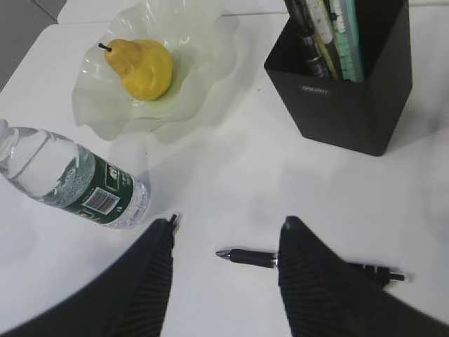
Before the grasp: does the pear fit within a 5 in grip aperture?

yes

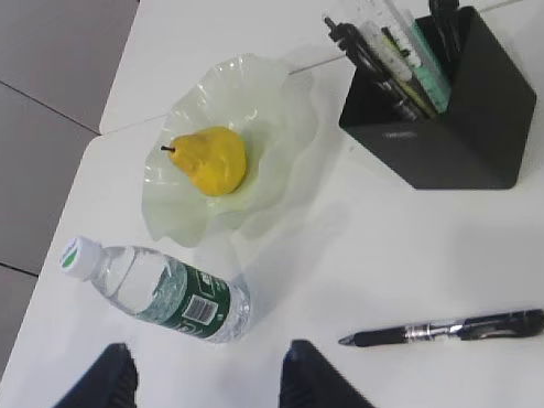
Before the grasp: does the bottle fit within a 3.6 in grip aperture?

yes

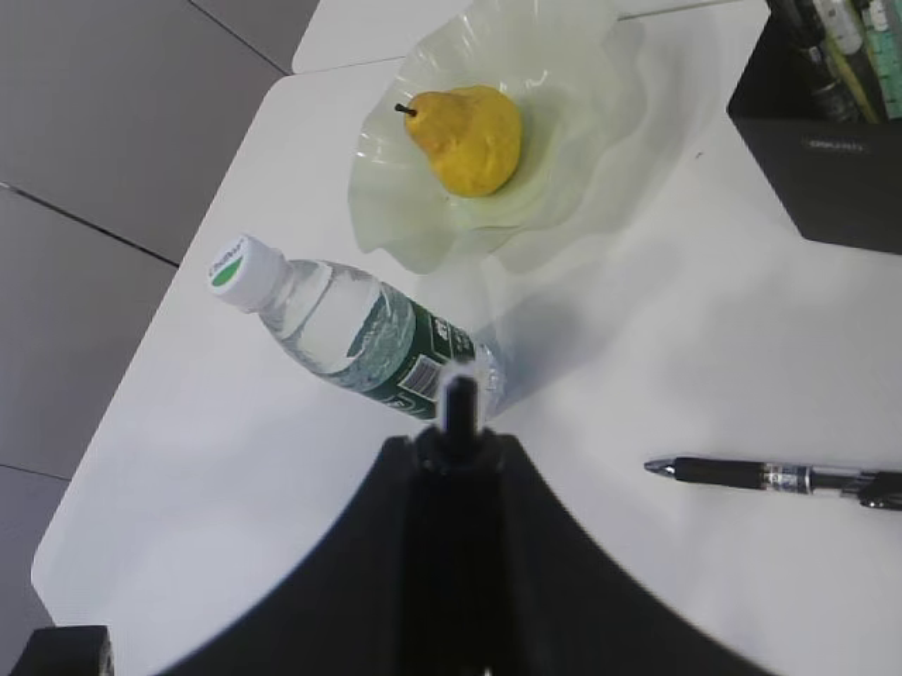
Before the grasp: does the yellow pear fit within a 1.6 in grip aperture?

no

